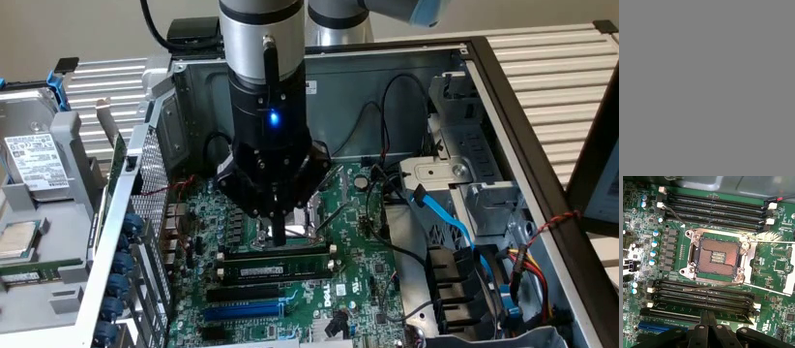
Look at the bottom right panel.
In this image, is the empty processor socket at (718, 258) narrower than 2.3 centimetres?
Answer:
no
